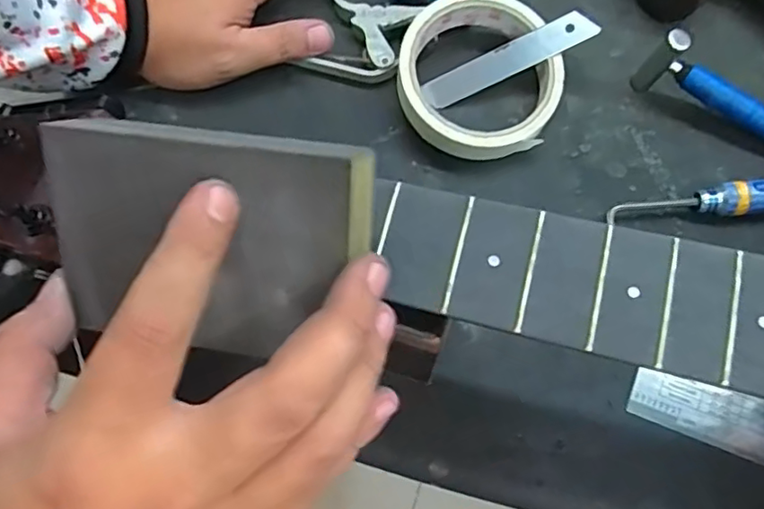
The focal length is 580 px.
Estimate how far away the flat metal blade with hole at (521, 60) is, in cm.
33.6
